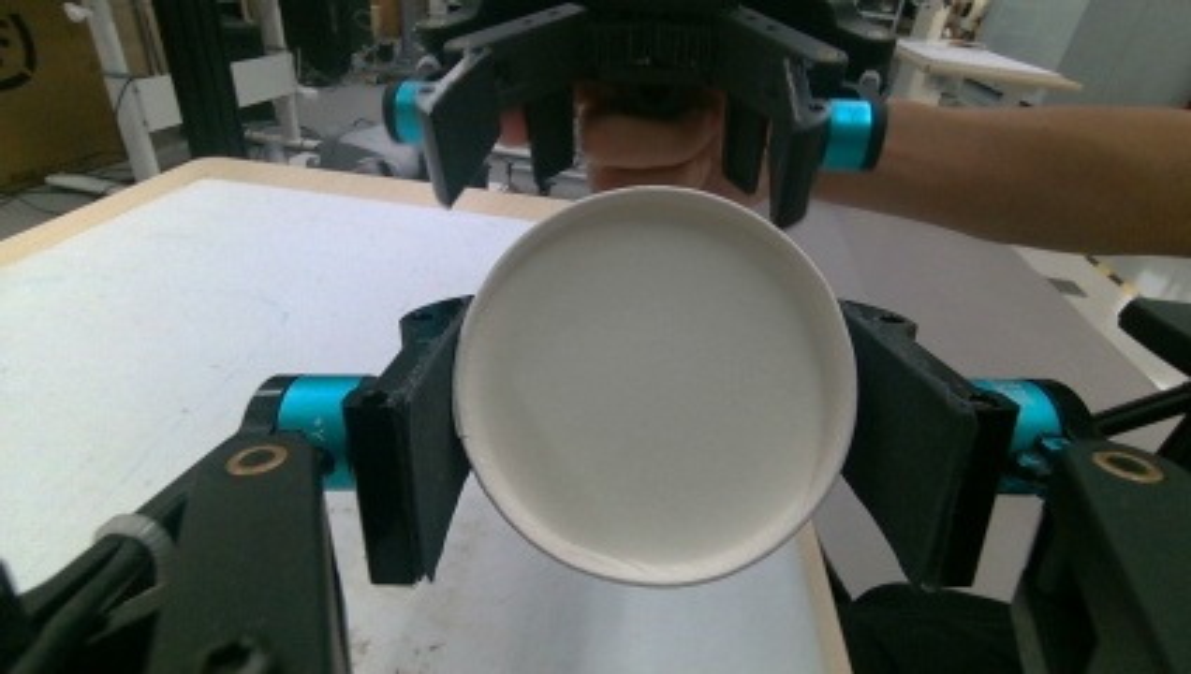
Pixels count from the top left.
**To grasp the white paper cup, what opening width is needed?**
Around 52mm.

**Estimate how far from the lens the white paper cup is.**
Around 81mm.

